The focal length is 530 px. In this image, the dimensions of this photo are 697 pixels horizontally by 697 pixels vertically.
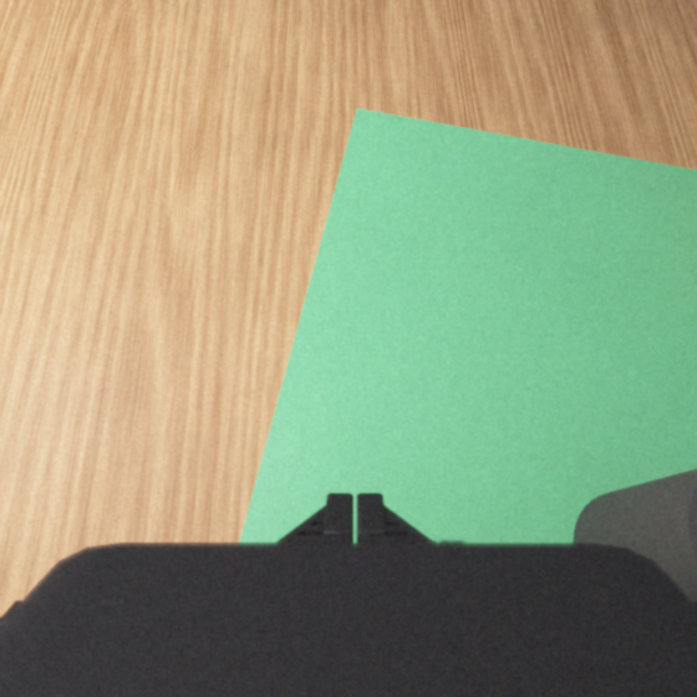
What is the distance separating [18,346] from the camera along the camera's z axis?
18.6cm

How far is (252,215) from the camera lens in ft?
0.689

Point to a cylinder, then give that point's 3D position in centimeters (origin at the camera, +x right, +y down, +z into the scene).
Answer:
(650,524), at (7.2, 4.2, 12.7)

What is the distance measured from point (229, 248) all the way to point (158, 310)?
3.6 cm

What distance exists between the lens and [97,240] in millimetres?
203

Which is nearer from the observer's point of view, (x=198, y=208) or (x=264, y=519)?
(x=264, y=519)

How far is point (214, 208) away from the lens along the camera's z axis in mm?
211

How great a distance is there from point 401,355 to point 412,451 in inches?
1.35

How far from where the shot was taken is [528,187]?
8.63 inches

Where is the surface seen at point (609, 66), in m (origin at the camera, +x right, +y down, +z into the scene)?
(0.122, -0.132, 0.249)

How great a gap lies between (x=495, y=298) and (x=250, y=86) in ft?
0.473

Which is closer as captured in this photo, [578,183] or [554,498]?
[554,498]

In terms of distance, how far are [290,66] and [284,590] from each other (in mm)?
237

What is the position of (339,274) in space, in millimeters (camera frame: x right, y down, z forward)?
(-4, -28, 200)

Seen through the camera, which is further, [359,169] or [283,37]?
[283,37]

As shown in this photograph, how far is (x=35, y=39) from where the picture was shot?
24.3cm

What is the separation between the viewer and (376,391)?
0.183 m

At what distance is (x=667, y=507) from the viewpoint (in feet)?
0.402
